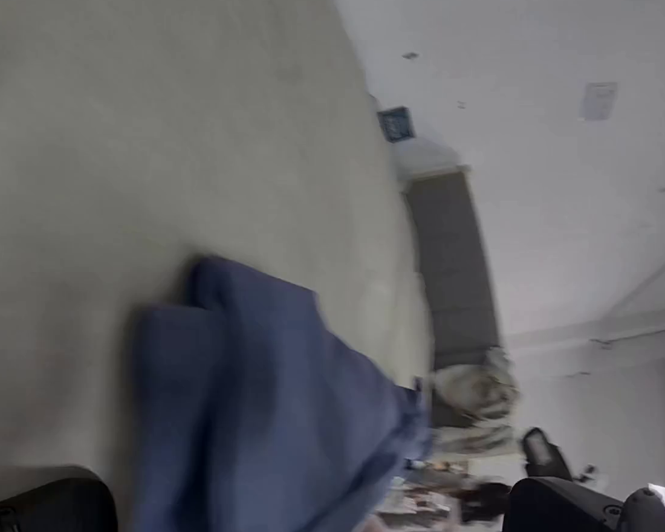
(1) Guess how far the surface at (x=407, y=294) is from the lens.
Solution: 90.3 centimetres.
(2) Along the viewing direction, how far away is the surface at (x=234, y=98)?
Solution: 18.0 centimetres.
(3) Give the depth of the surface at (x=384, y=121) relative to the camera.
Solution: 132.5 centimetres.
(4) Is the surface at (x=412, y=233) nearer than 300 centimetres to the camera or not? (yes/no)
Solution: Yes.
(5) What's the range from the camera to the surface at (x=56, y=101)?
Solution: 7.2 centimetres.
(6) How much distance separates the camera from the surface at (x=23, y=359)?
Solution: 5.7 centimetres.
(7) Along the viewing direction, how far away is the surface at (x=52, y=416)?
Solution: 6.1 centimetres.
